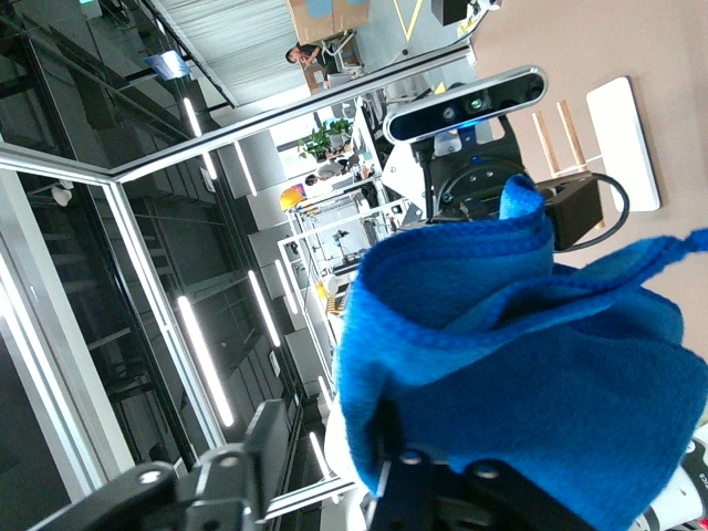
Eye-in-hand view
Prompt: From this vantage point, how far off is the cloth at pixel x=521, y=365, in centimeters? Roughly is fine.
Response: approximately 15 cm

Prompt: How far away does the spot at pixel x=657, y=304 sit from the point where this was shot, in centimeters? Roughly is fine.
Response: approximately 16 cm

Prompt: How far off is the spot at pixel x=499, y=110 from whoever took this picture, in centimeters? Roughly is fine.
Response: approximately 28 cm

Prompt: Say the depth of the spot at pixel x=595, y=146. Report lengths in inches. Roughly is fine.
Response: approximately 34 in

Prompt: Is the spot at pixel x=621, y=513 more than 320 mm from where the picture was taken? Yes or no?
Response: no

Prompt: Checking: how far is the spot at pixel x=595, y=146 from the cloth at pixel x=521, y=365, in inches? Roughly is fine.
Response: approximately 35 in

